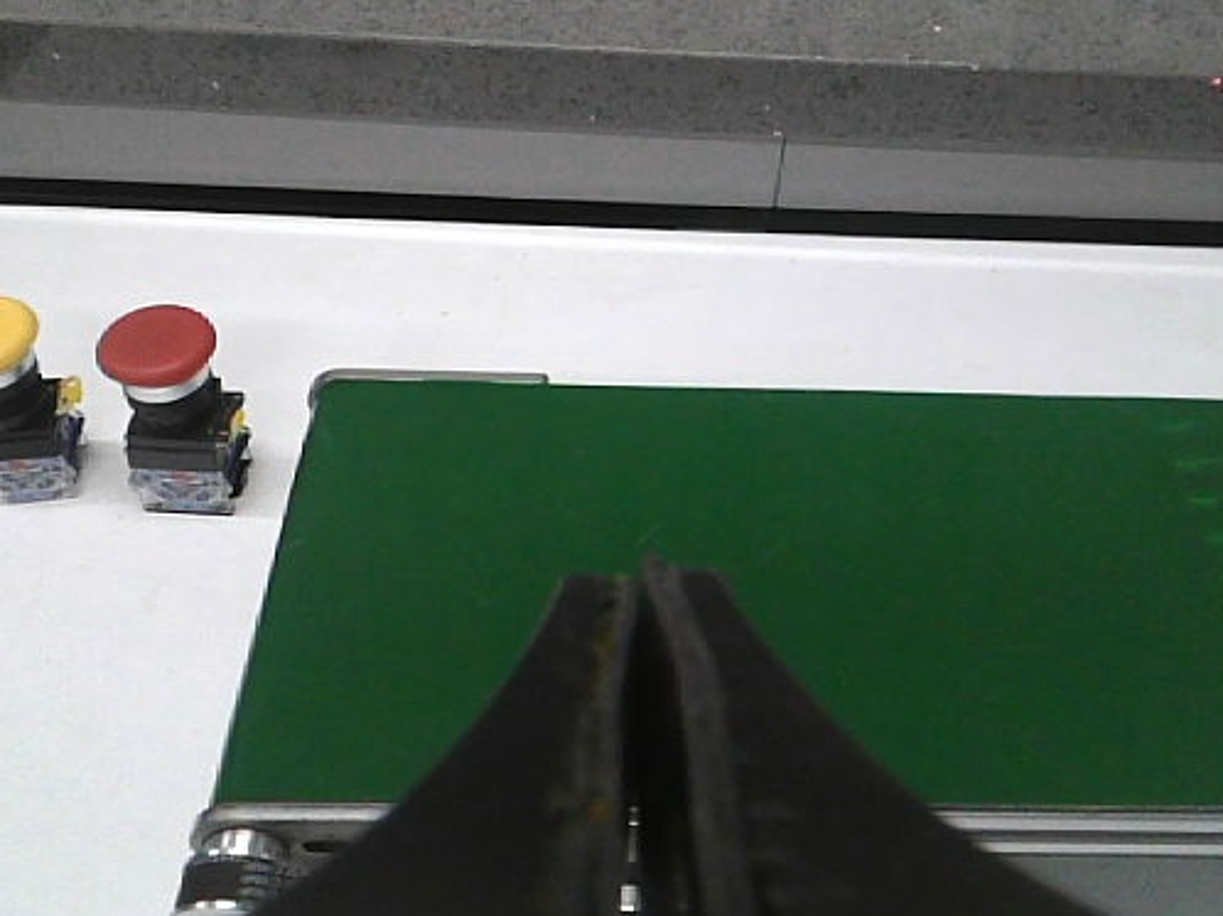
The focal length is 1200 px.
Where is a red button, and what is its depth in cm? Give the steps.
Location: (155, 345)
Endpoints: (99, 346), (214, 346)
Size in the image = 214 - 99 = 115 px
Real size ~ 3.7 cm
Distance = focal length * real size / size in the image = 1200 * 3.7 / 115 = 38.6 cm
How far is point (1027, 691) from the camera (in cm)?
32.8
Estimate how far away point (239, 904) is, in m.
0.276
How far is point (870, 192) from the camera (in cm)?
58.2
